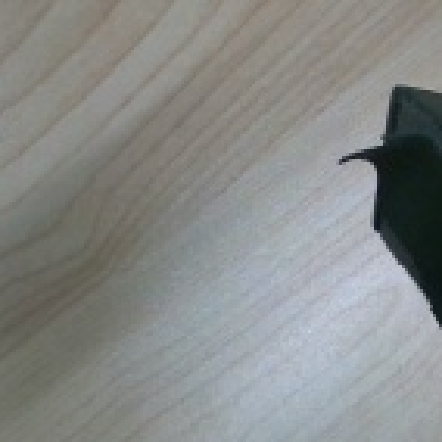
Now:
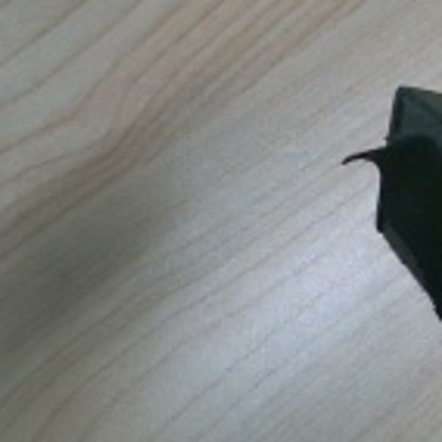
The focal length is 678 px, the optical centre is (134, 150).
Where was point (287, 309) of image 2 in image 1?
[262, 407]
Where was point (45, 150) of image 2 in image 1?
[27, 263]
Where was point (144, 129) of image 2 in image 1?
[121, 238]
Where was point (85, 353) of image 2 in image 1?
out of view
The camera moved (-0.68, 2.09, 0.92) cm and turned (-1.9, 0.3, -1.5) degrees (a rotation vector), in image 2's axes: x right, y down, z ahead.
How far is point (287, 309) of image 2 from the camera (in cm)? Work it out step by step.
Same point in image 1: (262, 407)
Lens distortion: small
With the camera's turn undone = (262, 407) rotated by (1.9, -0.3, 1.5) degrees = (250, 385)
Shift in y = 385 − 309 = 76 px
Pixels from centre = 385 − 150 = 235 px
Depth = (focal length × move down − pixels from centre × move ahead) / shift = (678 × 2.09 − 235 × 0.92) / 76 = (1417.02 − 216.2) / 76 = 1200.82 / 76 = 15.8 cm
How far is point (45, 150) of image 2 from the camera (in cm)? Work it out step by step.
Same point in image 1: (27, 263)
Lens distortion: small
With the camera's turn undone = (27, 263) rotated by (1.9, -0.3, 1.5) degrees = (21, 237)
Shift in y = 237 − 150 = 87 px
Pixels from centre = 237 − 150 = 87 px
Depth = (focal length × move down − pixels from centre × move ahead) / shift = (678 × 2.09 − 87 × 0.92) / 87 = (1417.02 − 80.04) / 87 = 1336.98 / 87 = 15.4 cm
